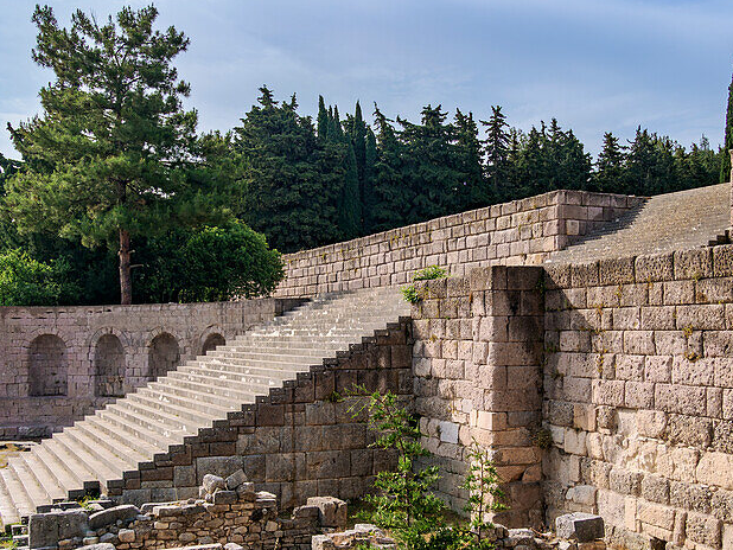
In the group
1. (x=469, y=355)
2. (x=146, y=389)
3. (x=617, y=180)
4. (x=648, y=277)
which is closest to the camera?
(x=648, y=277)

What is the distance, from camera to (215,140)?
25763 mm

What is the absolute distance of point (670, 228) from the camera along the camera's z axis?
12.6 meters

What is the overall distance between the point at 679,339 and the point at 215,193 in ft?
62.6

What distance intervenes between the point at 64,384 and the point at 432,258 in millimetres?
12340

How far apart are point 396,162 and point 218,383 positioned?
23493mm

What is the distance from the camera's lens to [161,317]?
75.6 feet

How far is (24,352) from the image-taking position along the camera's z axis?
23.6 metres

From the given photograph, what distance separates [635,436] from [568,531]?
1898 mm

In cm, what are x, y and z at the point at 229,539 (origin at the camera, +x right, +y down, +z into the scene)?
(-163, 317, 944)

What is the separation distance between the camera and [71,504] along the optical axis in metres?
10.4

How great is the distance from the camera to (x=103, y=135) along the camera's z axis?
24.9 metres

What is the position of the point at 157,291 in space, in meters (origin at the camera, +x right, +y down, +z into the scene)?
(-6.75, 0.55, 26.20)

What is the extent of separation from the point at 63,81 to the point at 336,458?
1861 cm

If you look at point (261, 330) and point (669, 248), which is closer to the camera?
point (669, 248)

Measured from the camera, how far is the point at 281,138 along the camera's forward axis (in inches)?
1415

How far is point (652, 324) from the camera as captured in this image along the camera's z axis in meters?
8.09

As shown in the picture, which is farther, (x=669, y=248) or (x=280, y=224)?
(x=280, y=224)

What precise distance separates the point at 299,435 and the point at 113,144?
16145mm

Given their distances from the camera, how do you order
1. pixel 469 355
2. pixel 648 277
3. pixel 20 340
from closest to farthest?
pixel 648 277, pixel 469 355, pixel 20 340

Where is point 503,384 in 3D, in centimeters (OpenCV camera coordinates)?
(166, 133, 954)

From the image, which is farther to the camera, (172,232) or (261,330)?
(172,232)

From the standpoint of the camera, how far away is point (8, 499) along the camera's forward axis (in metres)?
12.7
